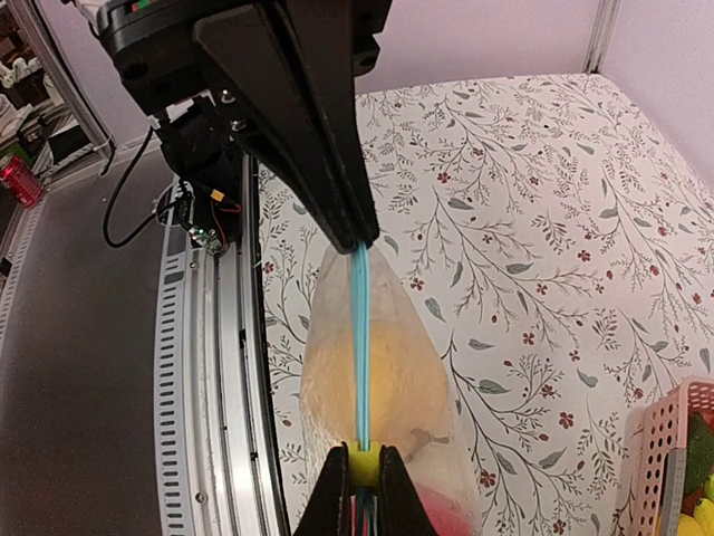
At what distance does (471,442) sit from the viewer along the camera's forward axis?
0.313 meters

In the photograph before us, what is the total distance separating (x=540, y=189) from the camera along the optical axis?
0.460 metres

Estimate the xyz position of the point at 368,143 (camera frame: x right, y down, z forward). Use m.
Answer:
(0.015, -0.178, 0.536)

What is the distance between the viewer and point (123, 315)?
422mm

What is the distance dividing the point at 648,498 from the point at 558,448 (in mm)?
108

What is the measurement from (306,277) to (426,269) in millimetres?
134

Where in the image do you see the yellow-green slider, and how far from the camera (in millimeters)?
(359, 459), 85 millimeters

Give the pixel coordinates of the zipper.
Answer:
[359, 335]

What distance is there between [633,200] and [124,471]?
0.726 m

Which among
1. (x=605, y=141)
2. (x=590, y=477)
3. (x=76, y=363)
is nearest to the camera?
(x=590, y=477)

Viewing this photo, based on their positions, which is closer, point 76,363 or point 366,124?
point 76,363

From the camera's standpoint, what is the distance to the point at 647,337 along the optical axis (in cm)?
33.7

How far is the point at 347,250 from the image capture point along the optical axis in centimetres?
11.1

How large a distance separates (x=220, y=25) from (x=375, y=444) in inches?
4.62

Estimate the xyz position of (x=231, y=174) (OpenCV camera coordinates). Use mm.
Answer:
(-169, -121, 479)

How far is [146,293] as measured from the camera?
0.437m

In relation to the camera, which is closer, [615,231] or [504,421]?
[504,421]

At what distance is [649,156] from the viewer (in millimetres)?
481

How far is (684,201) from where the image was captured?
428mm
